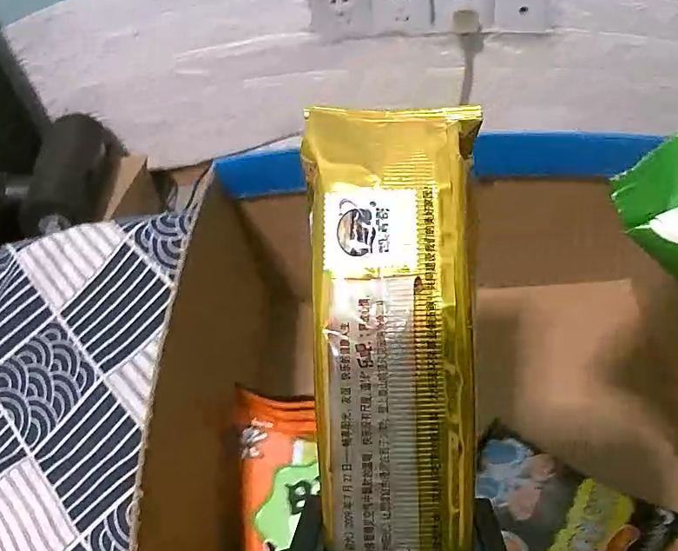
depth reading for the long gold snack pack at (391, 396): 96 mm
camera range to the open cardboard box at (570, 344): 273 mm
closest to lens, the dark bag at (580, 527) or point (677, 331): the dark bag at (580, 527)
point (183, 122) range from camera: 871 mm
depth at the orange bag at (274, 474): 201 mm
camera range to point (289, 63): 781 mm
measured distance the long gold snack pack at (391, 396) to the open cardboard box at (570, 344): 213 mm
